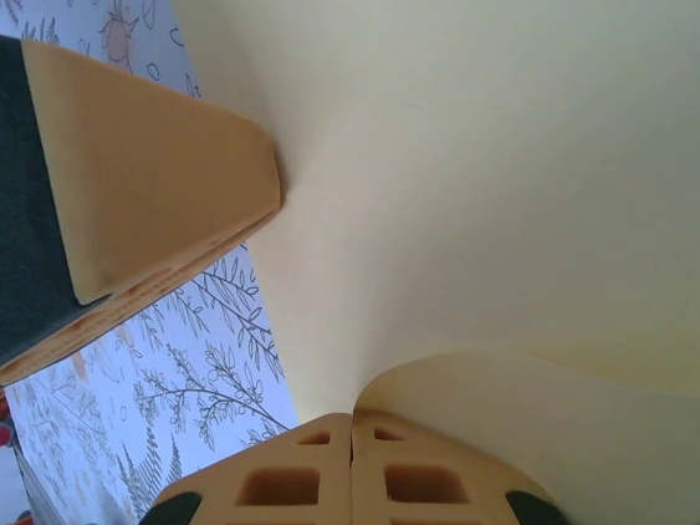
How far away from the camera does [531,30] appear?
5.5 centimetres

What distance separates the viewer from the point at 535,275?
0.06m

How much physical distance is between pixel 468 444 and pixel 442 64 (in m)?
0.06

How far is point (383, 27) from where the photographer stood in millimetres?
69

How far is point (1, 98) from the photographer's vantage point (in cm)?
6.1

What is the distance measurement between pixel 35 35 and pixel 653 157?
0.660 feet

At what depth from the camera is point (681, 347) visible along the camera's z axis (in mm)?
52

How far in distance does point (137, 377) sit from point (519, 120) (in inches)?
6.78

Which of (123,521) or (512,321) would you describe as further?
(123,521)

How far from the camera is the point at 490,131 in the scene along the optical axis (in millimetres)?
61

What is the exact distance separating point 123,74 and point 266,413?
8.3cm

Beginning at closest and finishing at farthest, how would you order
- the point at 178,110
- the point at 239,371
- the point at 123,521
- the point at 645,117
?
the point at 645,117 < the point at 178,110 < the point at 239,371 < the point at 123,521

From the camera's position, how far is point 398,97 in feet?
0.23

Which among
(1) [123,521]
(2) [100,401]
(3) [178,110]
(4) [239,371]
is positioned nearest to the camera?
(3) [178,110]

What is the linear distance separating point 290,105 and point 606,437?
7.0cm

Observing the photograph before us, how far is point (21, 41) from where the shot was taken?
6.2cm

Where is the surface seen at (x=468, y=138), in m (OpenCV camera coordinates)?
(0.015, -0.016, 0.064)

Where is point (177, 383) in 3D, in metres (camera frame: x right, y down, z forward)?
(-0.056, 0.039, 0.158)

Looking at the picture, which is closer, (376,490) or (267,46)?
(376,490)

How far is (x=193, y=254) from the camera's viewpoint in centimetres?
7.7

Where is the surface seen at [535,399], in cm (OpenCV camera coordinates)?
(2.5, 1.9, 6.7)

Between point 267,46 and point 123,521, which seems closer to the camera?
point 267,46
